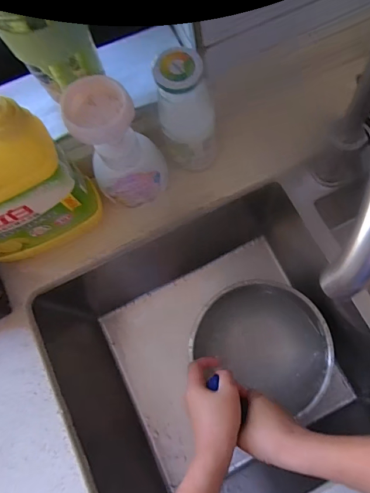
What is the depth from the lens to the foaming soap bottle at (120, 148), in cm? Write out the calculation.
Opposite edges: (79, 79), (147, 202)
True size parallel to the image plane ≈ 15.7 cm
Size in pixels = √((147 − 79)² + (202 − 79)²) = 141 px
Focal length ≈ 370 px
Depth = focal length × true size / size in pixels = 370 × 15.7 / 141 = 41.2 cm
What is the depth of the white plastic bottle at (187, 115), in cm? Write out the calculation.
Opposite edges: (176, 46), (194, 170)
True size parallel to the image plane ≈ 14.1 cm
Size in pixels = √((194 − 176)² + (170 − 46)²) = 125 px
Depth = focal length × true size / size in pixels = 370 × 14.1 / 125 = 41.7 cm
